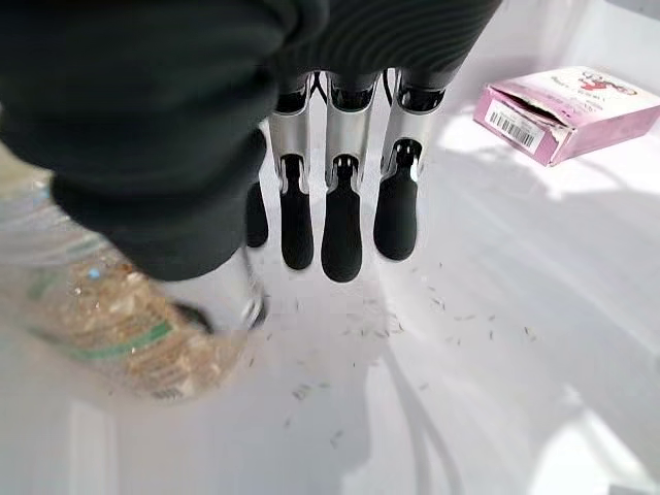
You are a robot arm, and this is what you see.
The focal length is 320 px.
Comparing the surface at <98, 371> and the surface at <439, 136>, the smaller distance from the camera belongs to the surface at <98, 371>.
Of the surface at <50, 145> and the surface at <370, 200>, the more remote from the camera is the surface at <370, 200>.
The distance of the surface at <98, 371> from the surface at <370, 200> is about 15.4 cm.
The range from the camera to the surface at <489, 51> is 20.5 cm.
